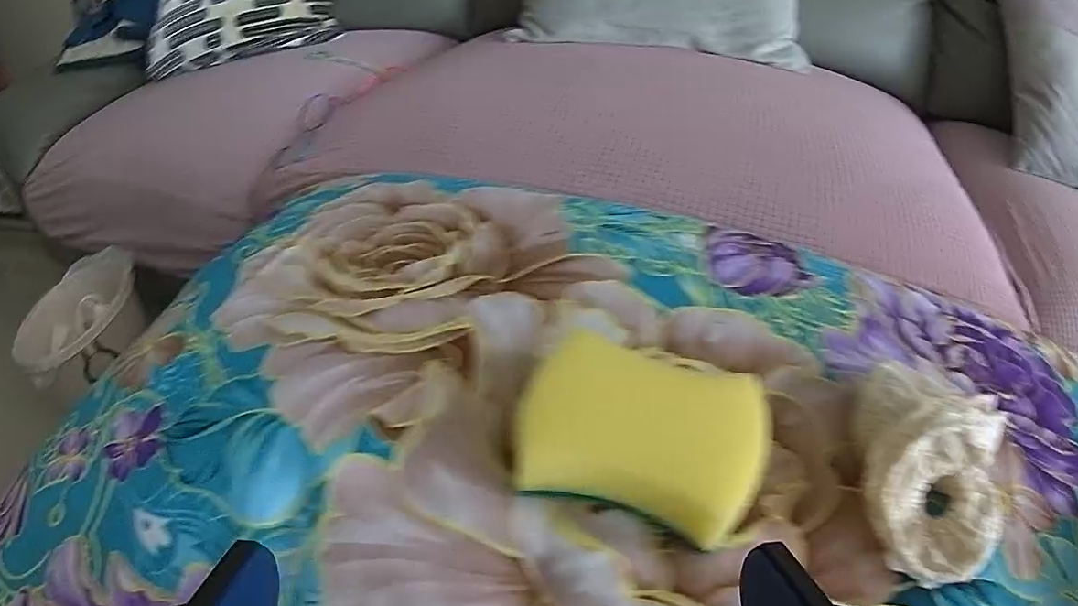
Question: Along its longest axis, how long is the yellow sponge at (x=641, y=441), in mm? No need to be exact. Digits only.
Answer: 102

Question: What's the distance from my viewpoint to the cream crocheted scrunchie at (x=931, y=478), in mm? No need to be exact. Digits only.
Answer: 190

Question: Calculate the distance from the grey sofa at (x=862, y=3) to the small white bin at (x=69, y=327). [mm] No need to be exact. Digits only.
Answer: 1304

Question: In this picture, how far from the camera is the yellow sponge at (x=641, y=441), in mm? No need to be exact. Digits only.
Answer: 208

